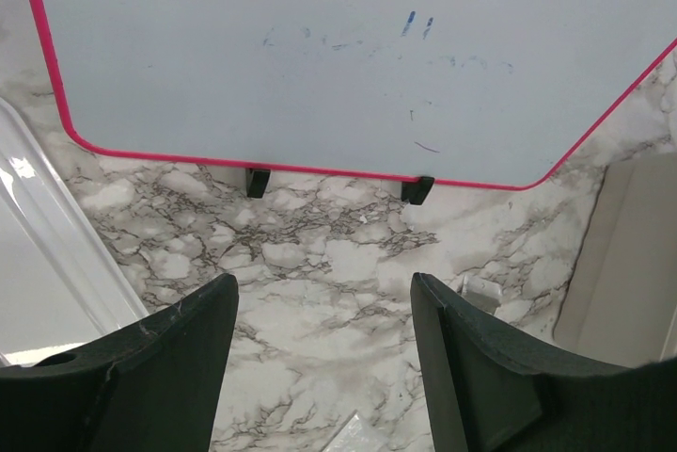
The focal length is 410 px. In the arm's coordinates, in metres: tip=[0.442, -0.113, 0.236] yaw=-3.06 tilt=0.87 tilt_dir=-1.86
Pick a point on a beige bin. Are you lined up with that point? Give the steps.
Beige bin: pixel (645, 313)
Where the gripper would land if lowered straight down: (234, 236)
Offset right in the picture ≈ 0.389 m
Offset up in the picture ≈ -0.085 m
Picture right, in the arm's axes = (cos(yaw), sin(yaw)) = (cos(-3.06), sin(-3.06)) = (-0.997, -0.082)
Picture up, in the arm's axes = (-sin(yaw), cos(yaw)) = (0.082, -0.997)
Move = offset right · picture right + offset up · picture up = 0.389 · (-0.997, -0.082) + (-0.085) · (0.082, -0.997) = (-0.395, 0.053) m
New position = tip + move = (0.442, -0.113) + (-0.395, 0.053) = (0.047, -0.060) m
Length of the move = √((-0.395)² + 0.053²) = 0.399 m
Lined up (within 0.02 m)? 0.399 ≥ 0.02, so no
